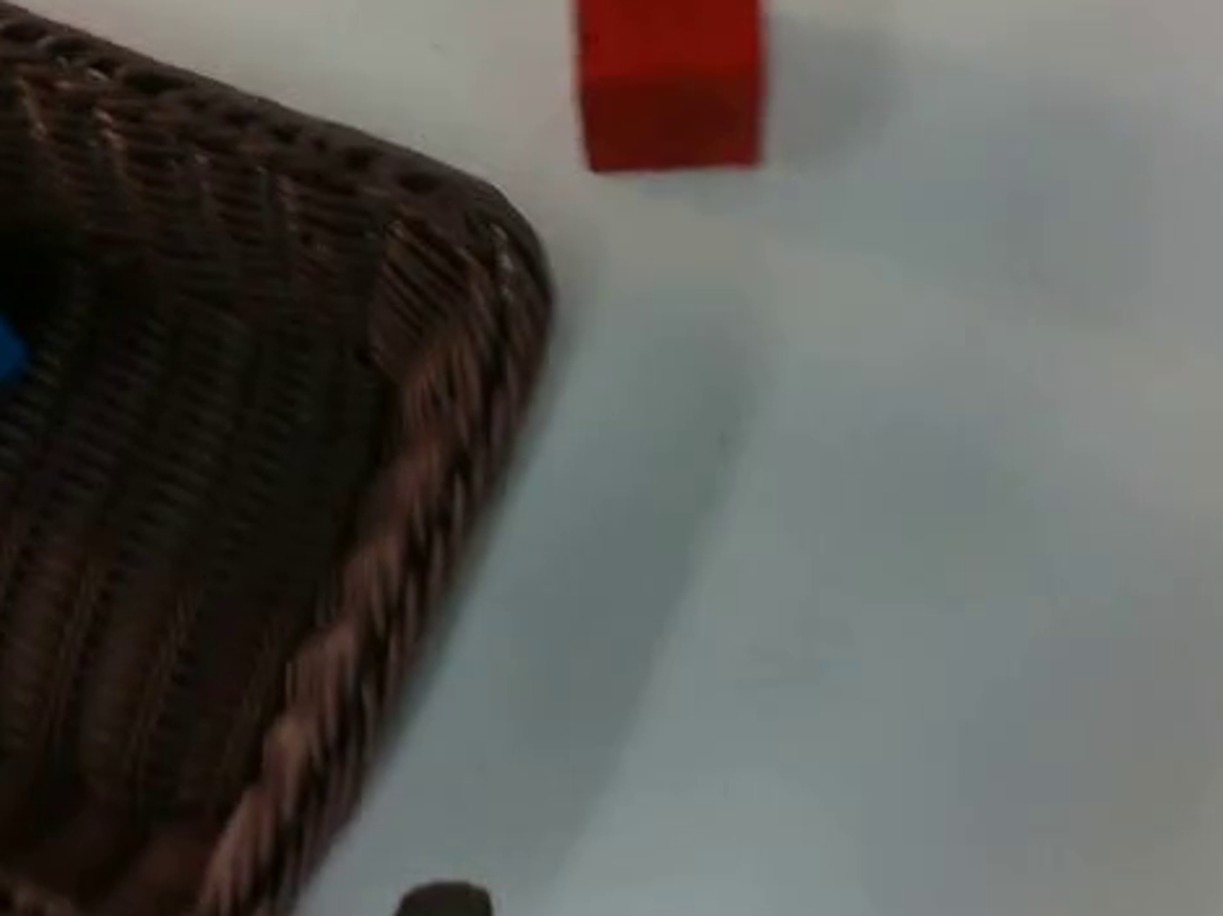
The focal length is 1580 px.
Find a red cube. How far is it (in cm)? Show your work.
Position in the image: (670, 35)
Opposite edges: (575, 38), (762, 31)
Span in pixels = √((762 − 575)² + (38 − 31)²) = 187 px
True span ≈ 4.7 cm
Depth = focal length × true span / span in pixels = 1580 × 4.7 / 187 = 39.7 cm
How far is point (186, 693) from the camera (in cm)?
39.4
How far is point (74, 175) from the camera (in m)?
0.41
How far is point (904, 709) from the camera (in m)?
0.40
